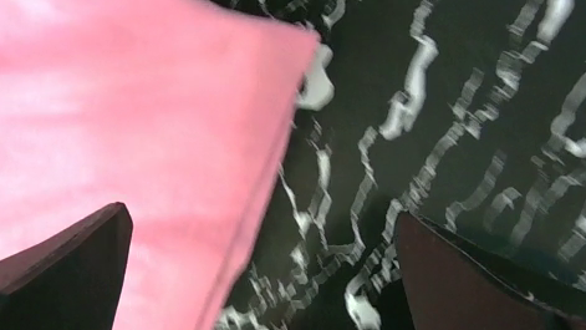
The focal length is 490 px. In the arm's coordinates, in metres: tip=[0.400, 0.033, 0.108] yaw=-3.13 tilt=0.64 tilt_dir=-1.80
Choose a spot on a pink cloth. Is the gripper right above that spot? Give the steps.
Pink cloth: pixel (41, 89)
Spot straight below the gripper: (228, 153)
Error right in the image ≈ -0.082 m
Error up in the image ≈ 0.034 m
Image right, in the arm's axes = (cos(yaw), sin(yaw)) = (cos(-3.13), sin(-3.13)) = (-1.000, -0.012)
Image up, in the arm's axes = (-sin(yaw), cos(yaw)) = (0.012, -1.000)
Move = error right * image right + error up * image up = -0.082 * (-1.000, -0.012) + 0.034 * (0.012, -1.000) = (0.082, -0.033) m
New position = tip + move = (0.400, 0.033) + (0.082, -0.033) = (0.482, 0.000) m
Length of the move = sqrt(0.082^2 + (-0.033)^2) = 0.088 m
Lined up (within 0.02 m)? 0.088 >= 0.02, so no
